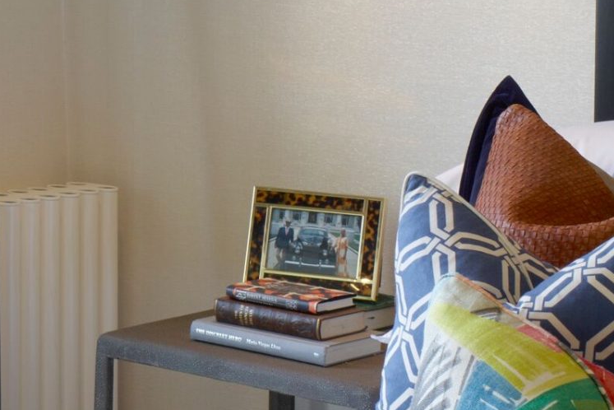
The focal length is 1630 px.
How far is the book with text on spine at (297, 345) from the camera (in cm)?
261.9
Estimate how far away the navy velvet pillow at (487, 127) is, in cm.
221.3
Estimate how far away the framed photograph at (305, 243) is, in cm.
282.2
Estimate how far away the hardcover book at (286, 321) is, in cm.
264.3
